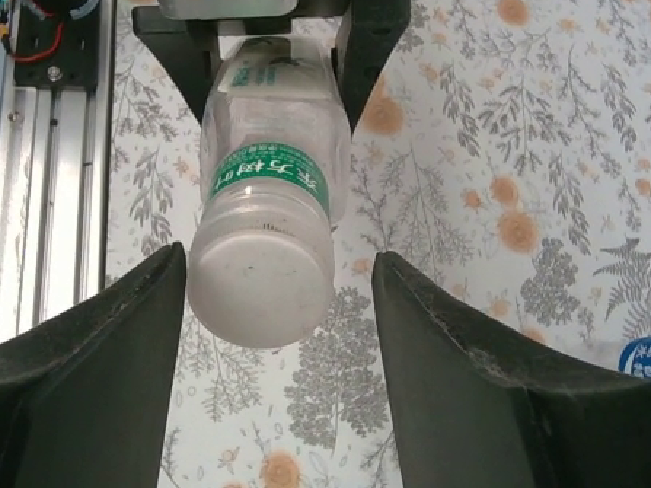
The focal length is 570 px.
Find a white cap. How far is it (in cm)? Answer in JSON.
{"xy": [261, 264], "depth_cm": 15.0}
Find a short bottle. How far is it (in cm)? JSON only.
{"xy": [274, 153], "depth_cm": 18.8}
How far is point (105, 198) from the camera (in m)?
0.49
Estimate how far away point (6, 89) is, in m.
0.50
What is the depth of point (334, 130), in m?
0.22
